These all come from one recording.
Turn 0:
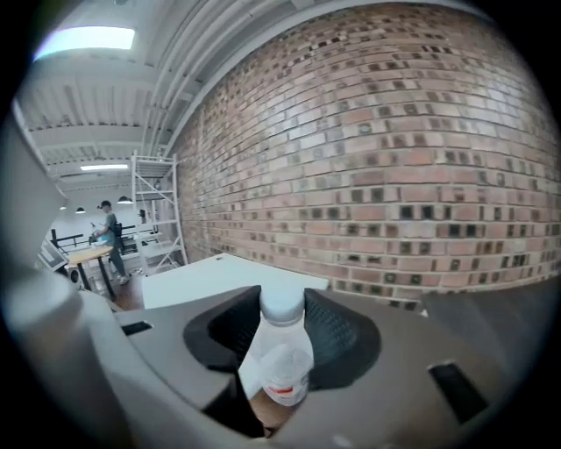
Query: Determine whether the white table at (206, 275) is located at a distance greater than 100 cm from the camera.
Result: no
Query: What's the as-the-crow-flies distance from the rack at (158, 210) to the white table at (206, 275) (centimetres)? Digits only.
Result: 313.5
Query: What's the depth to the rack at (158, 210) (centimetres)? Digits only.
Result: 244.3
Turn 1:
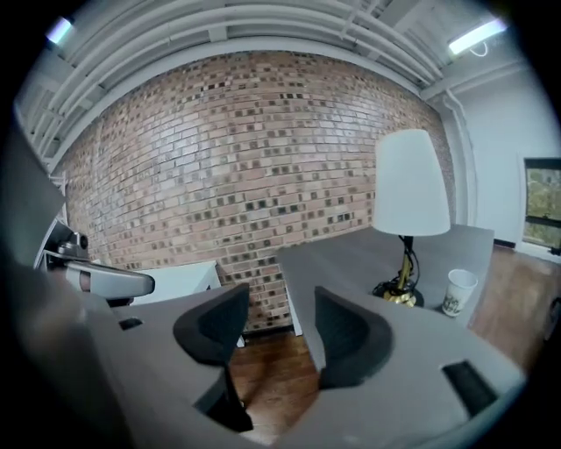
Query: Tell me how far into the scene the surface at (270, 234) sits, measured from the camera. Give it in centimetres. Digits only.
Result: 80.8
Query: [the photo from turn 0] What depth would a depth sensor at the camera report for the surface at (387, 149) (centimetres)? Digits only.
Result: 34.4
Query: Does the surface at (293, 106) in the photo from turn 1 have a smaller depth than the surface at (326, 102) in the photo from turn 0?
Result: no
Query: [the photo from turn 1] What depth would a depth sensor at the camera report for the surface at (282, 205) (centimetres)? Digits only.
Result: 79.7
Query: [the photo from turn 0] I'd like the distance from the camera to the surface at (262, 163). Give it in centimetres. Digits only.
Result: 65.5
